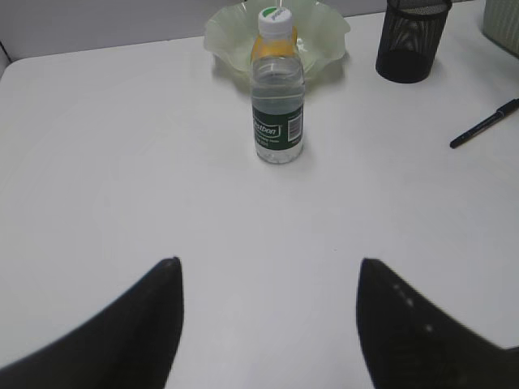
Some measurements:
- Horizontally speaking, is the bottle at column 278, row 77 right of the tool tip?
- yep
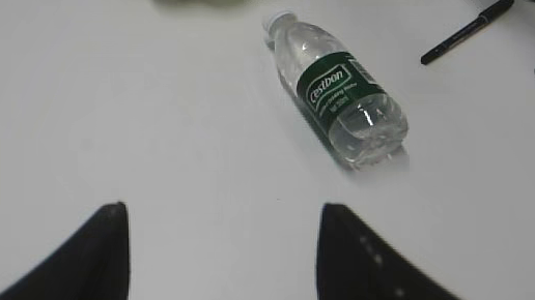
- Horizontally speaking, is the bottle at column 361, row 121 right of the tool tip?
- yep
